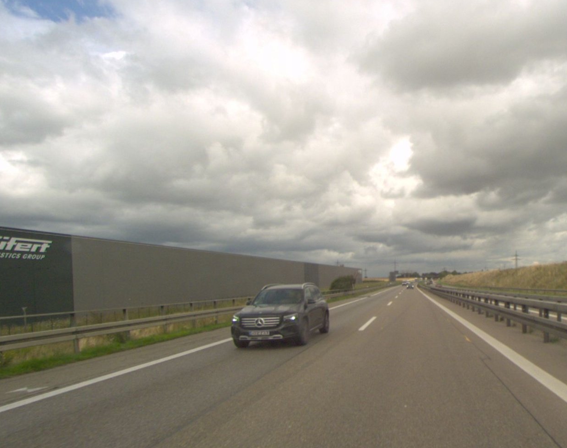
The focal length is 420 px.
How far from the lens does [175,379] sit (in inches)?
337

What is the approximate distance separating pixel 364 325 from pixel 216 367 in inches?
335

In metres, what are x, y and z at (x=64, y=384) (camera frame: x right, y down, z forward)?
(-3.94, 3.13, 9.18)

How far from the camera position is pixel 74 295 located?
8851 centimetres

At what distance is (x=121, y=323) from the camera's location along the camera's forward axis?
14.5 m

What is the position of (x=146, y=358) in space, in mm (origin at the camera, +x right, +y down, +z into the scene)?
(-3316, 3535, 12016)

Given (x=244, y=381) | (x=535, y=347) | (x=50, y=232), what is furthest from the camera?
(x=50, y=232)

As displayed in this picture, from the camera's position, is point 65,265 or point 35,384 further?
point 65,265

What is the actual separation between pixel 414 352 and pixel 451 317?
9.90m

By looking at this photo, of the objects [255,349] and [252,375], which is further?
[255,349]

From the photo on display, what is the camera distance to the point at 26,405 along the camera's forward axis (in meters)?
7.74

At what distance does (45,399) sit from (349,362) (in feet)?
17.0

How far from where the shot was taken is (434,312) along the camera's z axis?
20.9 metres

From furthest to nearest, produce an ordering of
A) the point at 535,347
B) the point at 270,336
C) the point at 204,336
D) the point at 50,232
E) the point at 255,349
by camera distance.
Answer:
the point at 50,232, the point at 204,336, the point at 255,349, the point at 270,336, the point at 535,347

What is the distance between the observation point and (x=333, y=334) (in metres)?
14.1

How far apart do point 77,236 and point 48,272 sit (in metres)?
8.93

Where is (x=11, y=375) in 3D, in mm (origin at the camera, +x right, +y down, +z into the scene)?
(-5264, 3186, 10202)

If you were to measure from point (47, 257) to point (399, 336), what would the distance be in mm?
82990

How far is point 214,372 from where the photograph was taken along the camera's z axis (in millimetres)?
8975

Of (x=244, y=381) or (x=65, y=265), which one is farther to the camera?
(x=65, y=265)

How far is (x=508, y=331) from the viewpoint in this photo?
11.7 metres

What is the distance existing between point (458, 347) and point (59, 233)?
8799 cm

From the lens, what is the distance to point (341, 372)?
25.3 ft
